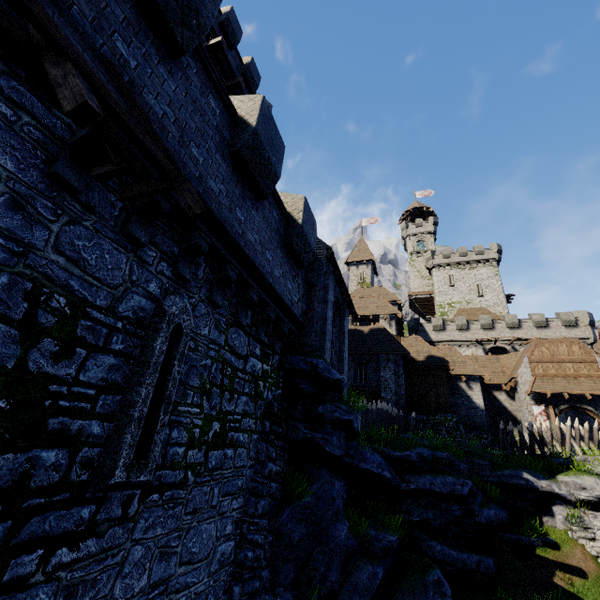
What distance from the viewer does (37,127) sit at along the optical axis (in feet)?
10.4

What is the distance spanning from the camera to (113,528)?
368 centimetres

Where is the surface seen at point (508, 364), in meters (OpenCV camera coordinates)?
(19.68, 6.06, 28.30)

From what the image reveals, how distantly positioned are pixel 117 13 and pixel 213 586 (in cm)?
885

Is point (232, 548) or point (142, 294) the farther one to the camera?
point (232, 548)

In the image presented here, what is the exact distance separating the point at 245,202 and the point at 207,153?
137 cm

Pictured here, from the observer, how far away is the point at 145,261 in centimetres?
441

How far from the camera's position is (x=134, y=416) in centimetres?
390

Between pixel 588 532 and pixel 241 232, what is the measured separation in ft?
65.6

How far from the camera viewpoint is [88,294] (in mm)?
3576

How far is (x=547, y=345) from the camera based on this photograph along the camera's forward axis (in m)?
25.0

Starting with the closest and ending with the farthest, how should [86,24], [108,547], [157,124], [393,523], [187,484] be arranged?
[86,24] → [108,547] → [157,124] → [187,484] → [393,523]

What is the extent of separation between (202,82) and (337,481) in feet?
34.9

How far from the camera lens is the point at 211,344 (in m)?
5.75

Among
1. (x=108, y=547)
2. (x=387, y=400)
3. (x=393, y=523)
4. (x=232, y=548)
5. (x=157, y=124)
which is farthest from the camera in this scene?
(x=387, y=400)

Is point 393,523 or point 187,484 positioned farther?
point 393,523

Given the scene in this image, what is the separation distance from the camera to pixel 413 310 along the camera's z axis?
57.5m

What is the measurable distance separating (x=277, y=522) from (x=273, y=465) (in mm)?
1404

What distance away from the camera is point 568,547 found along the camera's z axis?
1338 centimetres

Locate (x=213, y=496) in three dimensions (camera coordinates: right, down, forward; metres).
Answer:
(-1.59, 3.60, 5.50)

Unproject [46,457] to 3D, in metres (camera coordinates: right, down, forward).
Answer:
(-2.58, 1.60, 3.05)

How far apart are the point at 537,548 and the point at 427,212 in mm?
59486
